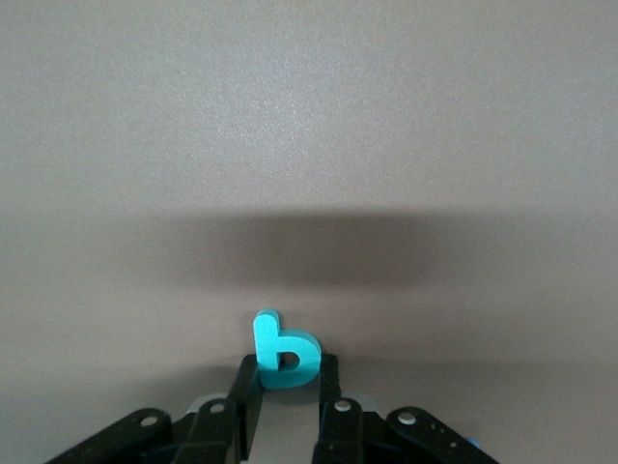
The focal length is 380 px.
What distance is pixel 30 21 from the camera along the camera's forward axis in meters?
0.13

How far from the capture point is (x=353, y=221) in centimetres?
14.6

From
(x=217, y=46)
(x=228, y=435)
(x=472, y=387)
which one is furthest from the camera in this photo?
(x=472, y=387)

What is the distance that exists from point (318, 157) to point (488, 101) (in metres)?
0.07

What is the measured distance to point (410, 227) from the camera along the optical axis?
0.15 m

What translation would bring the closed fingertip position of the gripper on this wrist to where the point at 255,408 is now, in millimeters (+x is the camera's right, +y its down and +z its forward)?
(-11, 4, -21)

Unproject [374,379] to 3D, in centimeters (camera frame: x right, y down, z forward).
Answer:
(2.6, 6.0, 15.6)

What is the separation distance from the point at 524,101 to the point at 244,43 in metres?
0.11

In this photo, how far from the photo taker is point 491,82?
0.14 meters

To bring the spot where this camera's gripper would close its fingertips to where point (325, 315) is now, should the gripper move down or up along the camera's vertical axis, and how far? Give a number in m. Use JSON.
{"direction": "up", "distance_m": 0.030}

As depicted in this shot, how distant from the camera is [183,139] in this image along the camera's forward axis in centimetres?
14.0

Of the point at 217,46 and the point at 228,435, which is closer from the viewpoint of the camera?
the point at 228,435

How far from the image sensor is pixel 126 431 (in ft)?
0.34

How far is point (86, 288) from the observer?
14.9 centimetres

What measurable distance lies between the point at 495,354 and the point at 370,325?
5.4cm

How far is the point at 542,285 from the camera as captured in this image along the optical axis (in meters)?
0.15

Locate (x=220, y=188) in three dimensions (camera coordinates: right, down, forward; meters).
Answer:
(-0.035, -0.018, 0.143)

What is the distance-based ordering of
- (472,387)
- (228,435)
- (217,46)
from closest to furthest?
(228,435), (217,46), (472,387)

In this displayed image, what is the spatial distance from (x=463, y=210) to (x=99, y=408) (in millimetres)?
171

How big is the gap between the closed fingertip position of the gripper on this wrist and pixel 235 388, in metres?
0.04

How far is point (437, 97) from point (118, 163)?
0.403 feet

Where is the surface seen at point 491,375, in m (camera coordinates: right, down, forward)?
(0.075, 0.059, 0.156)

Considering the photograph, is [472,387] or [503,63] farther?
[472,387]

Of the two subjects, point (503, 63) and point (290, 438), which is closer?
point (503, 63)

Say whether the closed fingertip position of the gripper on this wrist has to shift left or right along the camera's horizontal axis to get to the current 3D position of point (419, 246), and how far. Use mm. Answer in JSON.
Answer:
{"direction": "right", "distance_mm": 53}

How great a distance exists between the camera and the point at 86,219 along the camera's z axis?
0.474ft

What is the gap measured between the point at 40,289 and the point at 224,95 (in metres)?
0.11
